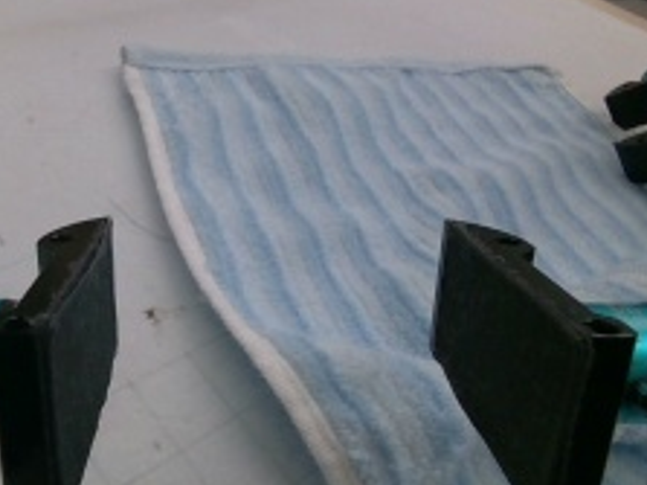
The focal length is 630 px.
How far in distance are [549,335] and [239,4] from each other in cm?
34.8

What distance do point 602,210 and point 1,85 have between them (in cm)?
27.4

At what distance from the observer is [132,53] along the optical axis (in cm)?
30.3

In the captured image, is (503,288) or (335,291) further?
(335,291)

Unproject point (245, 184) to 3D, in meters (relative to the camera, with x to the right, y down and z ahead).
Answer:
(-0.032, -0.023, 0.250)

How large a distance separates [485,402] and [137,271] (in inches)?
5.40

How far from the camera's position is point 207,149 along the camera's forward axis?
26.1 centimetres

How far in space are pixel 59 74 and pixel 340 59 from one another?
0.16m

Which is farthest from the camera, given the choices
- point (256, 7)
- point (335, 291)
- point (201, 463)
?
point (256, 7)

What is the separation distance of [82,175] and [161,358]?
8.7cm

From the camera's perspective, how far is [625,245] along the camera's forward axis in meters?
0.29

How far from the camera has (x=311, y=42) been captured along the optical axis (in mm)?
366

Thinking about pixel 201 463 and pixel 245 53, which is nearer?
pixel 201 463

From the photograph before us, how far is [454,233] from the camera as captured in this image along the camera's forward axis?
104 mm

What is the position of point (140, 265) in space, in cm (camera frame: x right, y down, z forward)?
(-6.1, 0.8, 20.3)

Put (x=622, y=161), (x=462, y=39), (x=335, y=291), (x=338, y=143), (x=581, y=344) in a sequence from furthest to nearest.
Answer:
1. (x=462, y=39)
2. (x=622, y=161)
3. (x=338, y=143)
4. (x=335, y=291)
5. (x=581, y=344)

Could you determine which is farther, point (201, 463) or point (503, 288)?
point (201, 463)

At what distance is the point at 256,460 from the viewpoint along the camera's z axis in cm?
16.5

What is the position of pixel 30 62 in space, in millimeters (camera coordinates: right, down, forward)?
(-136, -84, 274)

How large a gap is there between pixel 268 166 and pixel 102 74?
9.6 cm

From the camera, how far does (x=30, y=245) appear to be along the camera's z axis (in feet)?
0.64

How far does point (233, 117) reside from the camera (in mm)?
285

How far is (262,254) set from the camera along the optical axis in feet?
0.73
